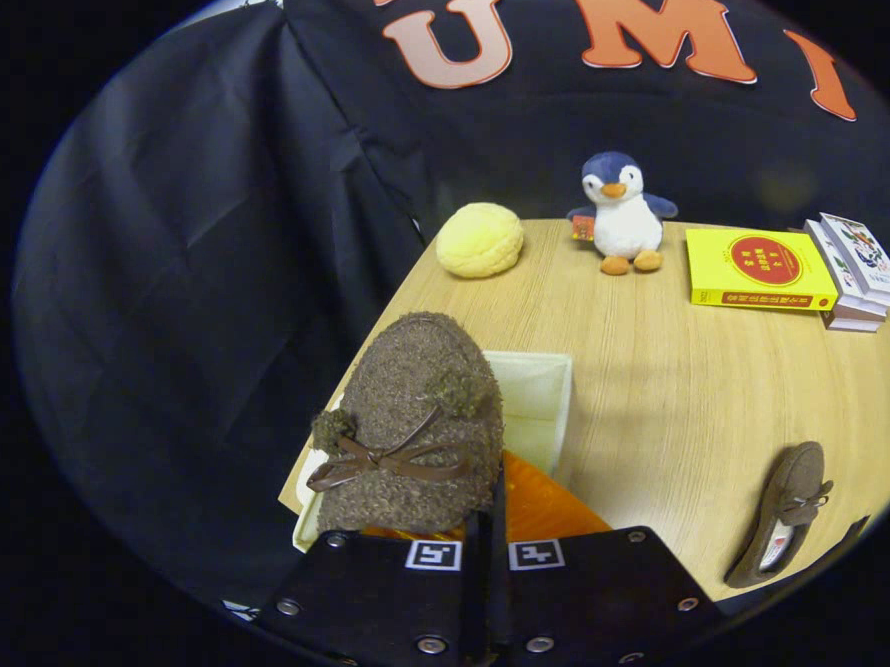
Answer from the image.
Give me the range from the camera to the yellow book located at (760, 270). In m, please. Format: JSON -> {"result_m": 0.37}
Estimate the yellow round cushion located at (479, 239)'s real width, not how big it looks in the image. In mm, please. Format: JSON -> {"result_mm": 159}
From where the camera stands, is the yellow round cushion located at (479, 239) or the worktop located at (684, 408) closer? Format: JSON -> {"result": "worktop"}
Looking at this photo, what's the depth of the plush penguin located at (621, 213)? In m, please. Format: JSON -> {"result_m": 0.46}
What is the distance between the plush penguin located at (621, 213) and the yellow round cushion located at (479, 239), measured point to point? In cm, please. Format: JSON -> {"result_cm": 24}
